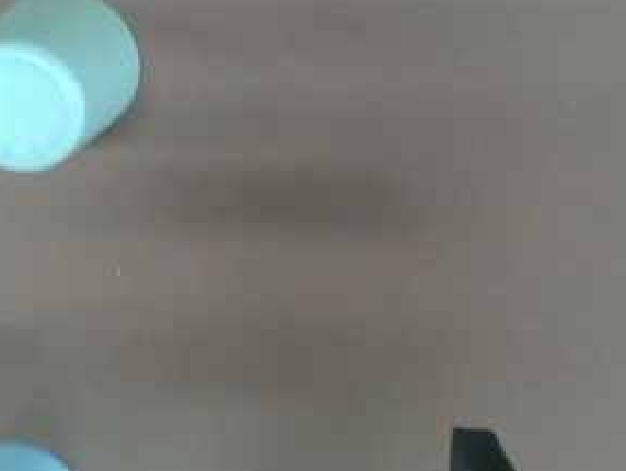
Operator: Looking at this photo, what's the depth of point (49, 242)? Reply in plain English.
Robot: 17.9 inches.
Operator: whats closer to the camera point (189, 388) or point (325, 29)
Reply in plain English.
Robot: Point (325, 29) is the nearer one.
Operator: Check which of point (438, 445) and point (158, 200) is farther from the camera. Reply in plain English.
Robot: Point (438, 445) is further.
Operator: How far is point (480, 136) from where the picture was taken? Reply in plain English.
Robot: Its depth is about 17.3 inches.
Operator: What's the z-distance of point (484, 16) from the camera? Reply in plain English.
Robot: Its depth is about 16.2 inches.
